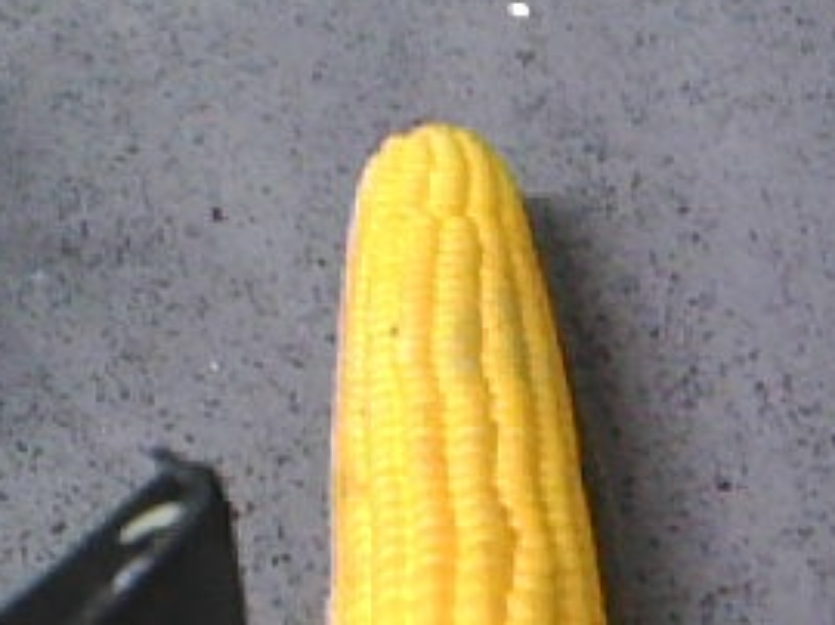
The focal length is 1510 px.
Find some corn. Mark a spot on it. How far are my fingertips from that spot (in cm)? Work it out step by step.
Where the fingertips would meet: at (645, 558), depth ≈ 11.7 cm
Corn: at (462, 598), depth ≈ 25.7 cm
Forward = object depth - fingertip depth = 25.7 - 11.7 = 14.0 cm
Right of the fingertips ≈ -3.0 cm
Down from the fingertips ≈ 4.5 cm
Distance = √(forward² + right² + down²) = √(14.0² + (-3.0)² + 4.5²) = 15.0 cm
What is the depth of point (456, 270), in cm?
31.7
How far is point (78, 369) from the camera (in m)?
0.378
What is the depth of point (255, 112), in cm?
44.3
